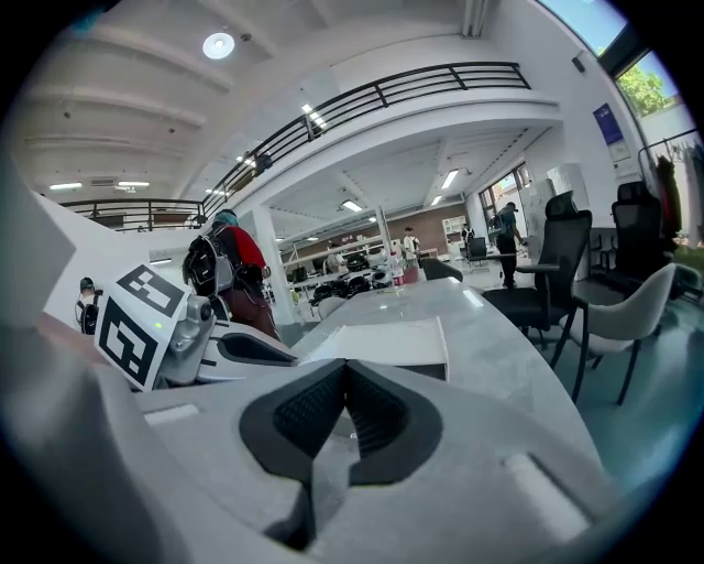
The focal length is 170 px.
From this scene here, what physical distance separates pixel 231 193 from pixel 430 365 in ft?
16.283

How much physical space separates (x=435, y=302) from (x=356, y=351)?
1.493ft

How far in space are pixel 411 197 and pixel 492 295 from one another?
174.01 inches

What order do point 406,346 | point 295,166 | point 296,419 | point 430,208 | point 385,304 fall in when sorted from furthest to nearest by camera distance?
point 430,208 → point 295,166 → point 385,304 → point 406,346 → point 296,419

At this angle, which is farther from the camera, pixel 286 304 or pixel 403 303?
pixel 286 304

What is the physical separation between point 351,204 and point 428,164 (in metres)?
1.997

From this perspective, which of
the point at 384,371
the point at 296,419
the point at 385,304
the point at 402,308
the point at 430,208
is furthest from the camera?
the point at 430,208

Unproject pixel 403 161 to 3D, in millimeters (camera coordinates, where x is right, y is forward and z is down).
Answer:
(1052, 2834, -2348)

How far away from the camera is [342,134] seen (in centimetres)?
188.2

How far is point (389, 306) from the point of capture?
73.0 cm

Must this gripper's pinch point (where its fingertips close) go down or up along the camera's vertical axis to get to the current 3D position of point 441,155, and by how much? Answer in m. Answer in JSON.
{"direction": "up", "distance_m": 2.413}

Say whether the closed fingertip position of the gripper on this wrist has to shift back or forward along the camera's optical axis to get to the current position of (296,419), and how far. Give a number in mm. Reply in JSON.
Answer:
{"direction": "back", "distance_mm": 45}

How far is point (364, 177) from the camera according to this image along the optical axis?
10.771ft

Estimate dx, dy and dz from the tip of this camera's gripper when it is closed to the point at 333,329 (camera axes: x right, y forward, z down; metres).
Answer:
(-0.058, 0.526, 0.147)

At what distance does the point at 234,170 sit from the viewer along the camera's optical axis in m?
3.004

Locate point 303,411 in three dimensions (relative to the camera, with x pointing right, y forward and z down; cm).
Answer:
(-2.3, 6.5, 6.3)

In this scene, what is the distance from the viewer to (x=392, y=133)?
1771mm

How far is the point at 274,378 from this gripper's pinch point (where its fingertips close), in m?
0.047

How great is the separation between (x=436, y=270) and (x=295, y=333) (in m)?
2.353

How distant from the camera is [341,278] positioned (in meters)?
2.559

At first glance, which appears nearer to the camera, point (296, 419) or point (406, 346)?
point (296, 419)

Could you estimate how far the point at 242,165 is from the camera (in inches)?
121.28

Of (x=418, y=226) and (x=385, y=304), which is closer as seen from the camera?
(x=385, y=304)

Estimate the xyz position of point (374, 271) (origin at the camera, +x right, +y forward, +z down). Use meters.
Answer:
(0.327, 2.237, -0.100)

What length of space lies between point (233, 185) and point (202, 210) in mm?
1569

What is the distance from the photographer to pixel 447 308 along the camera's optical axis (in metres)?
0.540

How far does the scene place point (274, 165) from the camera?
2319 mm
